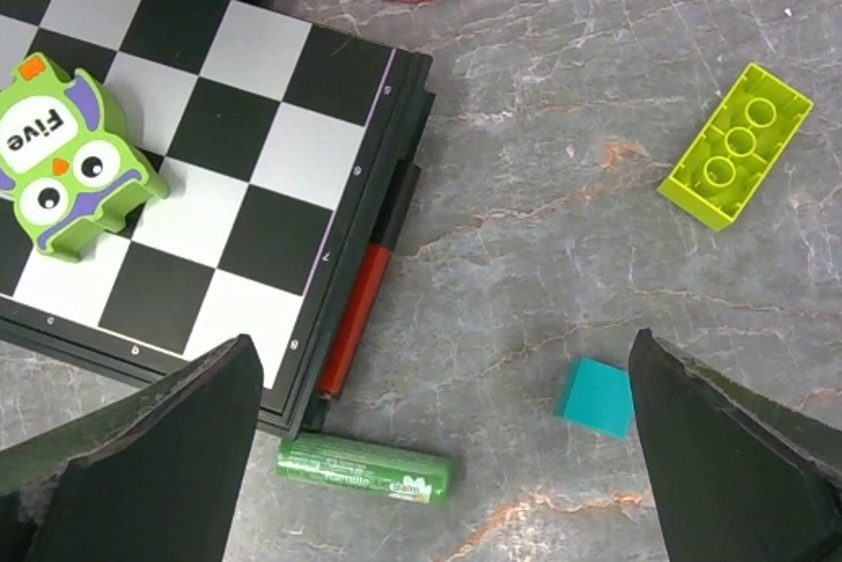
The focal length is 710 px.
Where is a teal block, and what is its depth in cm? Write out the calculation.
Location: (595, 408)
Edge pixels: (590, 428), (610, 367)
Apparent size = √((610 − 590)² + (428 − 367)²) = 64 px
Real size ≈ 2.4 cm
Distance from the camera = focal length × real size / apparent size = 710 × 2.4 / 64 = 26.6 cm
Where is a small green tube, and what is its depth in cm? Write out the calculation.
Location: (323, 458)
Edge pixels: (279, 451), (450, 483)
Apparent size = √((450 − 279)² + (483 − 451)²) = 174 px
Real size ≈ 6.8 cm
Distance from the camera = focal length × real size / apparent size = 710 × 6.8 / 174 = 27.7 cm
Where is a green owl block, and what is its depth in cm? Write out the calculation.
Location: (54, 155)
Edge pixels: (9, 87), (114, 230)
Apparent size = √((114 − 9)² + (230 − 87)²) = 177 px
Real size ≈ 6.7 cm
Distance from the camera = focal length × real size / apparent size = 710 × 6.7 / 177 = 26.9 cm
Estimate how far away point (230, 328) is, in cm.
26.4
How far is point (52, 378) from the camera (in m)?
0.299
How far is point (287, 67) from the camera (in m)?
0.281
